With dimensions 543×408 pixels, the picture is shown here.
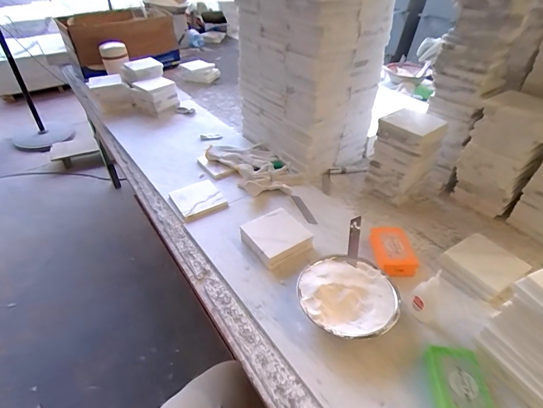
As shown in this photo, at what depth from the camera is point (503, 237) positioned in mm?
689

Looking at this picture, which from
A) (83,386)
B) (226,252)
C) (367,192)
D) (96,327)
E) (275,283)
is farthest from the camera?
(96,327)

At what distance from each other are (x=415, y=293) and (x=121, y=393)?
1.234 m

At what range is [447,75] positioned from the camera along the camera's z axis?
2.297 feet

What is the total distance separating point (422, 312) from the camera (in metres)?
0.522

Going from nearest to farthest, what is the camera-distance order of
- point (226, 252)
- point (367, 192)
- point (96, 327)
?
point (226, 252) → point (367, 192) → point (96, 327)

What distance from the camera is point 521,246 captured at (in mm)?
675

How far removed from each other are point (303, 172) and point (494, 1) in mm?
474

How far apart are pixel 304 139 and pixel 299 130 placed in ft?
0.096

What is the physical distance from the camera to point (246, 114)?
989 millimetres

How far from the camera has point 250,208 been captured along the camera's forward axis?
29.53 inches

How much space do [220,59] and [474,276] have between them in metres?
1.450

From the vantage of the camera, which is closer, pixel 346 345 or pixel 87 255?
pixel 346 345

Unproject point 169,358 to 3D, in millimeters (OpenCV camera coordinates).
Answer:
(-404, 610, 1345)

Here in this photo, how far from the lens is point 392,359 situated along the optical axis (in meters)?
0.475

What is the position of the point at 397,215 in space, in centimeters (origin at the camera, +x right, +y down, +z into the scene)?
(27.3, 2.6, 73.4)

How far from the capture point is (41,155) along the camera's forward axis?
8.079ft

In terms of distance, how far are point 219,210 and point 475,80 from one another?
0.574 m

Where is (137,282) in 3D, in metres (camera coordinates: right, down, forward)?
(-0.631, 0.372, 1.601)

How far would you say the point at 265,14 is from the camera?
0.777 metres

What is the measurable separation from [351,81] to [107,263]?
1.535m

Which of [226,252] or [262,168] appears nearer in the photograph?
[226,252]

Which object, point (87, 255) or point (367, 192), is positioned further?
point (87, 255)
